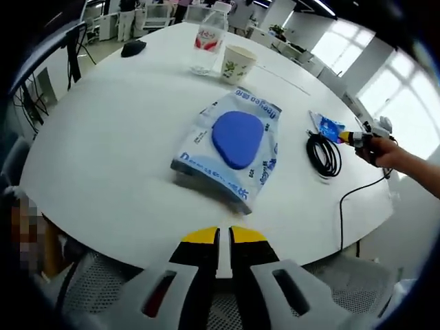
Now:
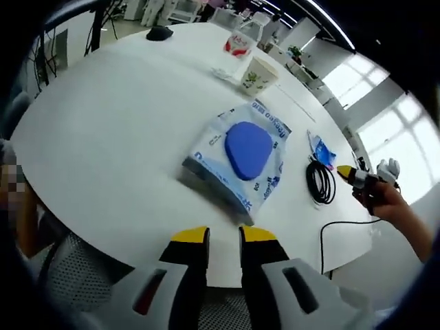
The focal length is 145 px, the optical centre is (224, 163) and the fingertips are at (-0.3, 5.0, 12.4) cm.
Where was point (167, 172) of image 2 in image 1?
[160, 178]
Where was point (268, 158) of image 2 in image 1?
[260, 142]
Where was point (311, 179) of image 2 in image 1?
[313, 153]
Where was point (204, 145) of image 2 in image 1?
[190, 144]
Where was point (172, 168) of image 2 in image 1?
[164, 173]
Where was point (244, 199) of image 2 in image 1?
[239, 188]
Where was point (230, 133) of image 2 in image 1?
[216, 127]
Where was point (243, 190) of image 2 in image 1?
[237, 179]
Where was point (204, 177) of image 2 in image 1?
[193, 175]
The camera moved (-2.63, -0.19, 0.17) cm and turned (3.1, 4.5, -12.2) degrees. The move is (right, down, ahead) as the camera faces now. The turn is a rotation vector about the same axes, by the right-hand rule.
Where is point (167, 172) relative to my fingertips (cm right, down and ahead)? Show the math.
Same point in image 1: (160, 178)
Lens distortion: too large to triangulate
Depth: about 14.7 cm
Right of the camera: about -6.1 cm
Down from the camera: about 1.0 cm
From the fingertips = (right, down, depth) - fingertips = (-6.1, 1.0, 14.7) - (-0.3, 5.0, 12.4) = (-5.8, -4.0, 2.3) cm
Between the fingers? no
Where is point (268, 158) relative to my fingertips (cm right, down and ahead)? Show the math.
Same point in image 1: (260, 142)
Lens distortion: small
Corrected for the turn = (260, 142) rotated by (-3.1, -4.5, 12.2) degrees = (251, 157)
Shift in x = 251 - 268 = -17 px
Pixels from centre = 251 - 224 = 27 px
Depth = (focal length * move right - pixels from centre * move ahead) / shift = (145 * (-2.63) - 27 * 0.17) / (-17) = (-381.35 - 4.59) / (-17) = -385.94 / (-17) = 22.7 cm
Right of the camera: about 7.2 cm
Down from the camera: about -0.8 cm
From the fingertips = (right, down, depth) - fingertips = (7.2, -0.8, 22.7) - (-0.3, 5.0, 12.4) = (7.5, -5.8, 10.3) cm
Between the fingers? no
